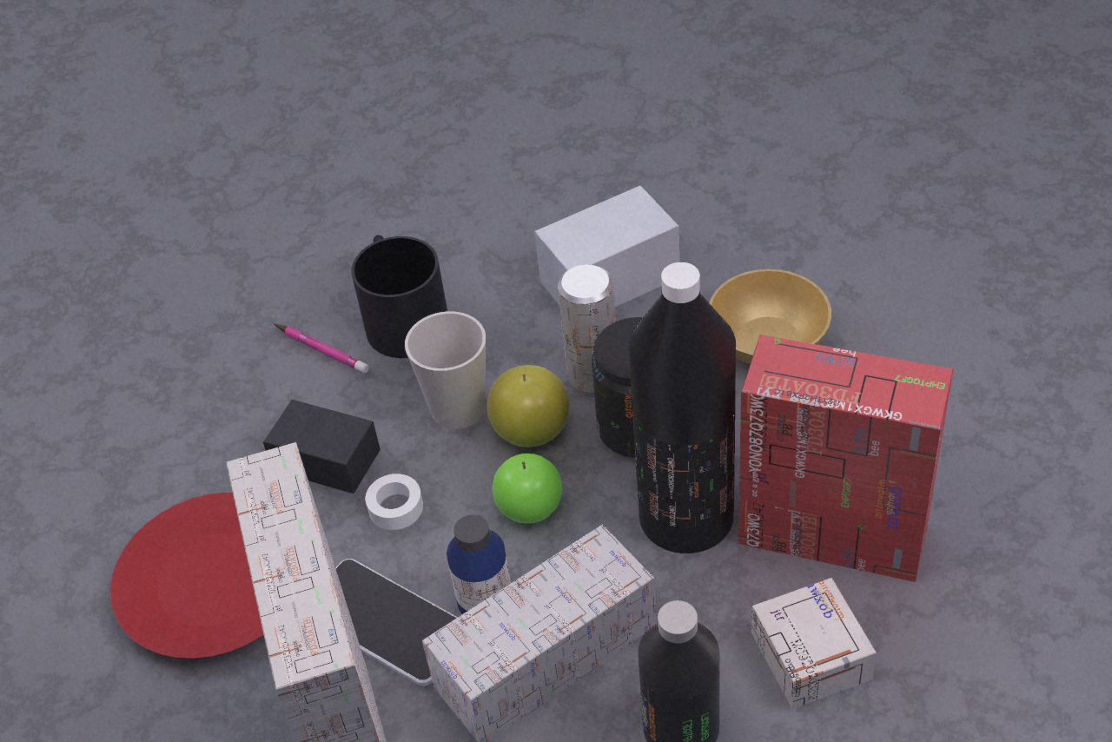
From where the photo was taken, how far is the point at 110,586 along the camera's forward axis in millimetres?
1423

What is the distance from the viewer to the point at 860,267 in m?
1.649

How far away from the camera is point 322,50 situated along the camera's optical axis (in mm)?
1987

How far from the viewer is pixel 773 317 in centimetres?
160.2

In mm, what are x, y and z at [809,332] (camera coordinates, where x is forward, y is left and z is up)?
(1575, -257, 39)

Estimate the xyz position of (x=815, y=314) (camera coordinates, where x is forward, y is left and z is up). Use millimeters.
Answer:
(1575, -263, 57)

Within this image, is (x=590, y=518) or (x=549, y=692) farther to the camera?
(x=590, y=518)

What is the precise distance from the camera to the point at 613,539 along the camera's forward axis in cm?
134.2

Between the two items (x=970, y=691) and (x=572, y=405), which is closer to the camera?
(x=970, y=691)

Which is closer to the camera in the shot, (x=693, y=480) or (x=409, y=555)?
(x=693, y=480)

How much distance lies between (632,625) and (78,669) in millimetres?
496

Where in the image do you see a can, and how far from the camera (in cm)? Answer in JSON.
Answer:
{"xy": [584, 318], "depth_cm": 147.5}

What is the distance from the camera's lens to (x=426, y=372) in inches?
57.78

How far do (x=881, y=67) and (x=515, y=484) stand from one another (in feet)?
2.580

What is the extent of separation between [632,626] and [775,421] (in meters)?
0.221

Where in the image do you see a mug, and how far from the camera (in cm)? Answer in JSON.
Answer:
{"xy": [395, 276], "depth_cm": 164.1}

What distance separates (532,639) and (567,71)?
87.1 centimetres

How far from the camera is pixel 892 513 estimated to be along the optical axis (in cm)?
131.7

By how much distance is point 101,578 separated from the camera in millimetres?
1450
